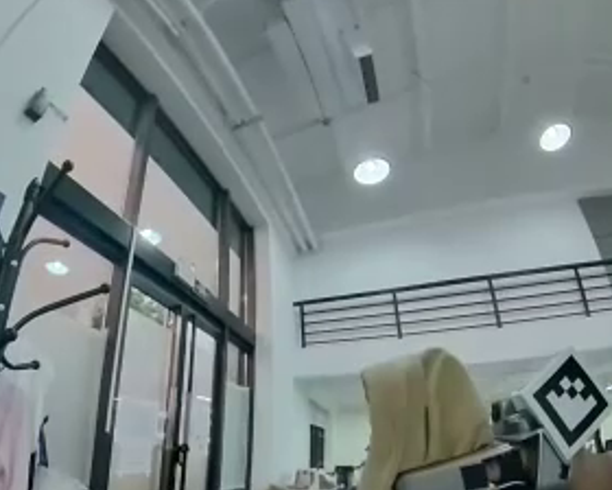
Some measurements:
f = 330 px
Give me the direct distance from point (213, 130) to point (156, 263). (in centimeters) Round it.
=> 191
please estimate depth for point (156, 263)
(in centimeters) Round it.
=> 239
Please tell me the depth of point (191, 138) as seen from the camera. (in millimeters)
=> 3672
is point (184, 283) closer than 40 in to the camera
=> no
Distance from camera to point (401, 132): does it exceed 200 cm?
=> yes
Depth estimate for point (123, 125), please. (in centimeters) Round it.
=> 259
